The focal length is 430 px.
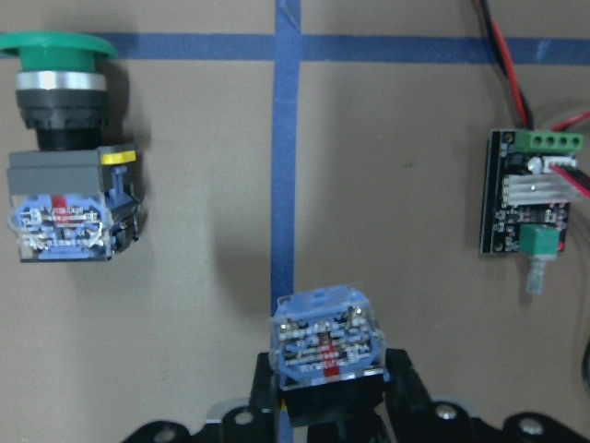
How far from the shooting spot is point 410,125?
6.76 inches

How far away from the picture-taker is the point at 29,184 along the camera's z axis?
14.9 centimetres

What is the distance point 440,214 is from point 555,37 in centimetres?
8.1

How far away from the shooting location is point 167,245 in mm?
180

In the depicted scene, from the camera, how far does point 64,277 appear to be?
182mm

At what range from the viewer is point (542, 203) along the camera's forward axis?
171 millimetres

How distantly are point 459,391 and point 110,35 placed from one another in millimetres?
209

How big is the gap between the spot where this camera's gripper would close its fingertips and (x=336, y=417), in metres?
0.028

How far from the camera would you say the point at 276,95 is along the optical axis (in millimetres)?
170

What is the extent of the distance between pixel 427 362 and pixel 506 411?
0.044 m

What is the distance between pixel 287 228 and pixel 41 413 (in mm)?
140

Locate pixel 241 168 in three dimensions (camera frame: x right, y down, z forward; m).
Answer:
(-0.023, -0.022, 0.175)

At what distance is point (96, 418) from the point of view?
192 millimetres

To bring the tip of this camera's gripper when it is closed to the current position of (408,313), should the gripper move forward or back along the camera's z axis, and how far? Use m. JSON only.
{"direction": "forward", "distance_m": 0.024}

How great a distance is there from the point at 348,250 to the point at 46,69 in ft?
0.421

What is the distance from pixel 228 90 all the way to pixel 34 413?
6.57 inches

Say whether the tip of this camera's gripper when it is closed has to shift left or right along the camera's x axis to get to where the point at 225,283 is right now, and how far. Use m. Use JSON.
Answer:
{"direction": "left", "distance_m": 0.043}

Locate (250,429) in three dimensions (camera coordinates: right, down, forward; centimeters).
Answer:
(-1.2, 5.2, 10.8)

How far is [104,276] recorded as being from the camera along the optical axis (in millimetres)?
182

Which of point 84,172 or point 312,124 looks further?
point 312,124

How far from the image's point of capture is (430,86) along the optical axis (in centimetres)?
16.9

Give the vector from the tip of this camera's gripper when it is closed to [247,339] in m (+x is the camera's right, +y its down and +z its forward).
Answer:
(-0.034, -0.007, 0.026)

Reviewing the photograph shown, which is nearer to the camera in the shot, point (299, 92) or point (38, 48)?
point (38, 48)

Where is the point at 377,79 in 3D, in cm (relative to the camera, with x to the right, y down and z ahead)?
(3.2, -5.7, 16.9)
